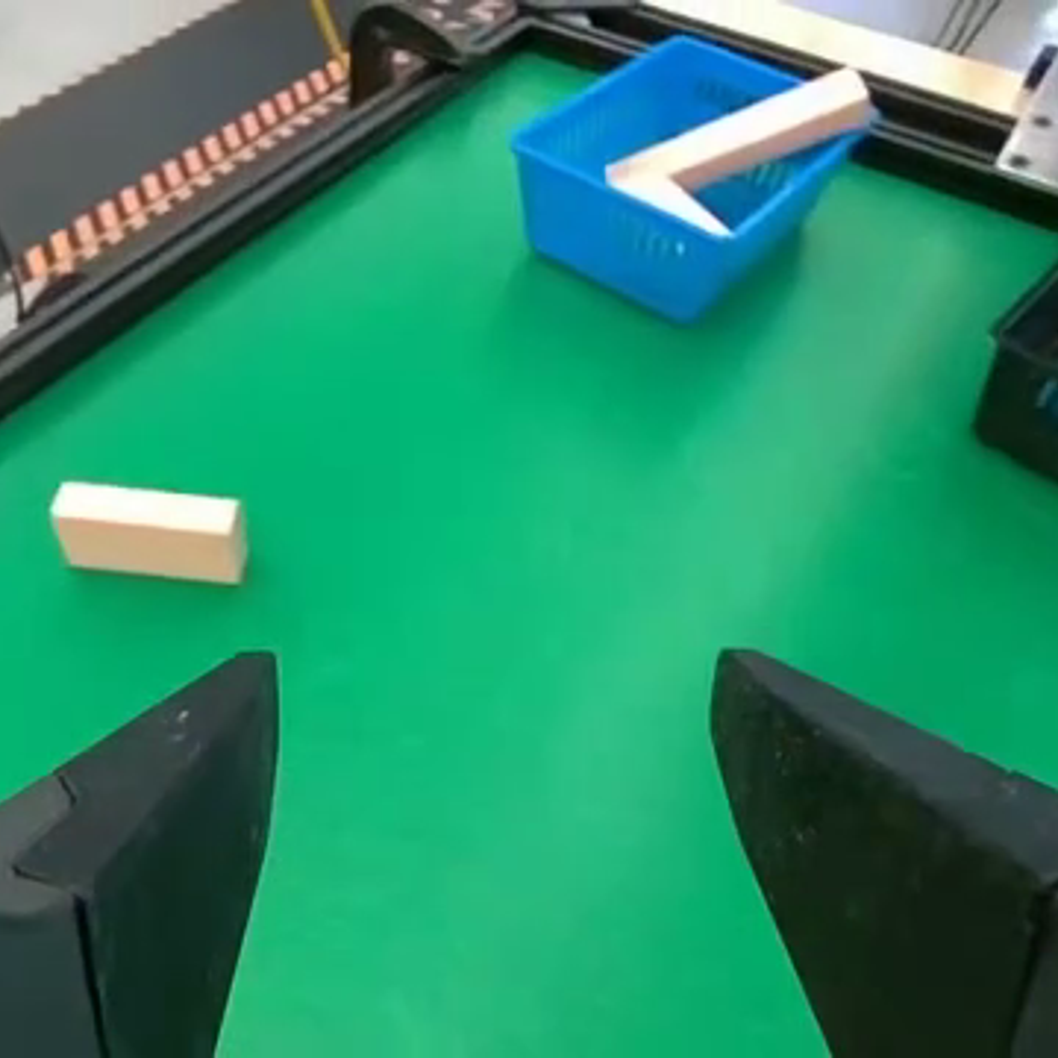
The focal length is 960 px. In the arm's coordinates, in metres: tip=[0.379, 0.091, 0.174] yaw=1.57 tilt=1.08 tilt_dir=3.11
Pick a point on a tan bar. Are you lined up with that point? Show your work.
Tan bar: pixel (739, 145)
Spot straight below the gripper: below the image
Gap right in the image ≈ 0.151 m
Gap up in the image ≈ 0.373 m
Image right, in the arm's axes = (cos(yaw), sin(yaw)) = (cos(1.57), sin(1.57)) = (0.001, 1.000)
Image up, in the arm's axes = (-sin(yaw), cos(yaw)) = (-1.000, 0.001)
Move = gap right * image right + gap up * image up = 0.151 * (0.001, 1.000) + 0.373 * (-1.000, 0.001) = (-0.373, 0.151) m
Target = tip + move = (0.379, 0.091) + (-0.373, 0.151) = (0.006, 0.242) m
Distance to move = sqrt((-0.373)^2 + 0.151^2) = 0.402 m
Lined up (within 0.02 m)? 0.402 >= 0.02, so no
